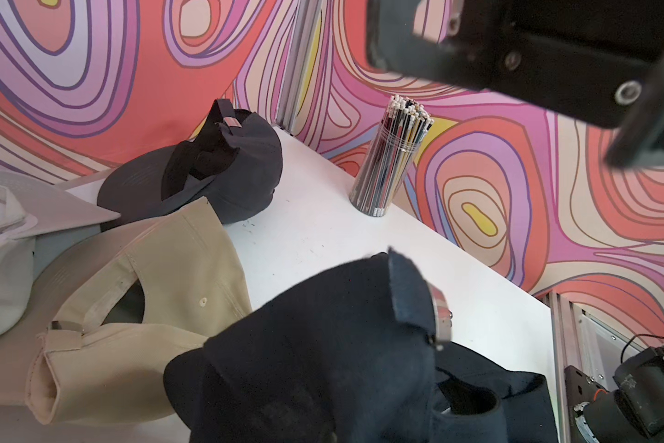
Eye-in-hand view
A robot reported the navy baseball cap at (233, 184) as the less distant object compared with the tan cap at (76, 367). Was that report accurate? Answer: No.
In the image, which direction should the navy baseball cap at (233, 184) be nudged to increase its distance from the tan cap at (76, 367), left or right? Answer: Right.
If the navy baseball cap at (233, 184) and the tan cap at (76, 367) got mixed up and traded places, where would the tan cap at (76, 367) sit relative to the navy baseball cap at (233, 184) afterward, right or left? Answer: Right.
